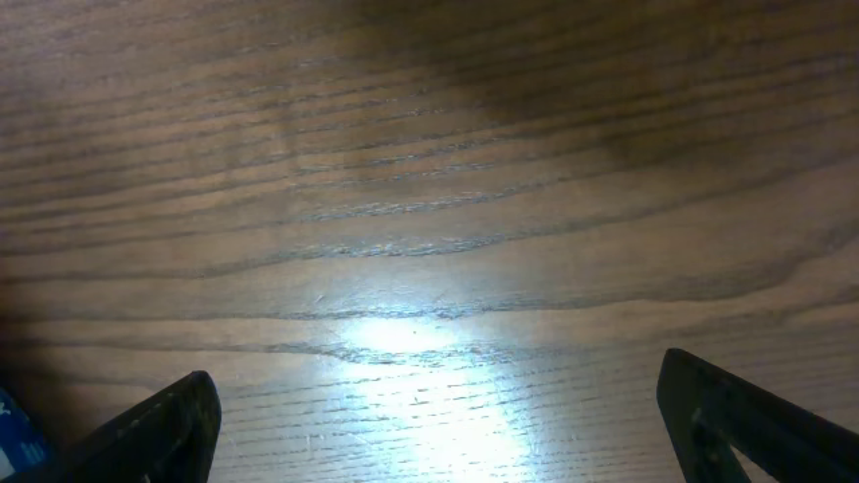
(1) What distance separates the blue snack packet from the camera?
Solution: I'd say 187mm.
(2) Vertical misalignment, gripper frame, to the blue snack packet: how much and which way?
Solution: Move 89mm down.
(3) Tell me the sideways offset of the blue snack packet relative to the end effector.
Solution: That's 173mm to the left.
